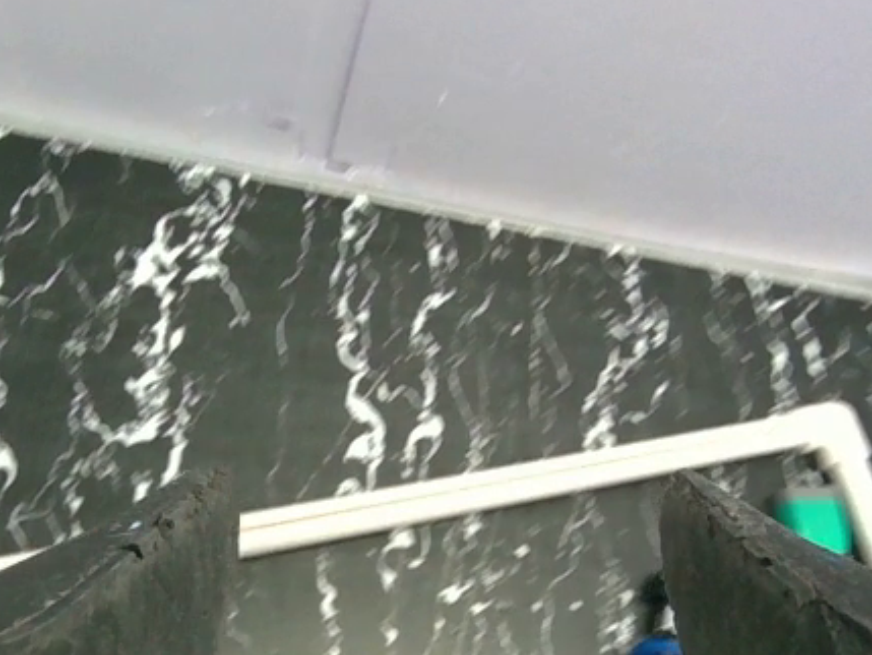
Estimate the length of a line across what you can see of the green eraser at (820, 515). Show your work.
Physical size ≈ 5.6 cm
Opposite edges: (781, 495), (850, 530)
Size in the image = √((850 − 781)² + (530 − 495)²) = 77 px
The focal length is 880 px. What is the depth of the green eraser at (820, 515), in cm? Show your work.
Distance from the camera = focal length × physical size / size in the image = 880 × 5.6 / 77 = 64.0 cm
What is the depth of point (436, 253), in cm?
65.2
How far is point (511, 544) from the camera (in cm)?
57.0
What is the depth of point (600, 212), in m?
0.70
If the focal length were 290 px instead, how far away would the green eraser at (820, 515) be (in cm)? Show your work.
Distance from the camera = focal length × physical size / size in the image = 290 × 5.6 / 77 = 21.1 cm
